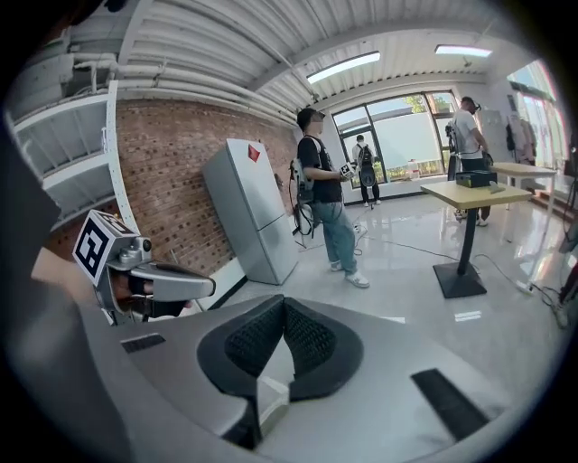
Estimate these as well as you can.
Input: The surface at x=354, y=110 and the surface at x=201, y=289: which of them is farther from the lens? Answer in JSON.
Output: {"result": "surface at x=354, y=110"}
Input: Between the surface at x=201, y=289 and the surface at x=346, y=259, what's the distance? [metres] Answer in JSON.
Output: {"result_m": 1.13}
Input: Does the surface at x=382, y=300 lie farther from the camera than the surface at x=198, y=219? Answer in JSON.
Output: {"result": false}
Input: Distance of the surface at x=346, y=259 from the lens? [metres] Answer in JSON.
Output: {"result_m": 1.09}
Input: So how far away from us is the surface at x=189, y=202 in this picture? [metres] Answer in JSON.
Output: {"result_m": 1.23}
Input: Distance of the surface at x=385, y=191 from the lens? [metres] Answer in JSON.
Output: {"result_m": 2.97}
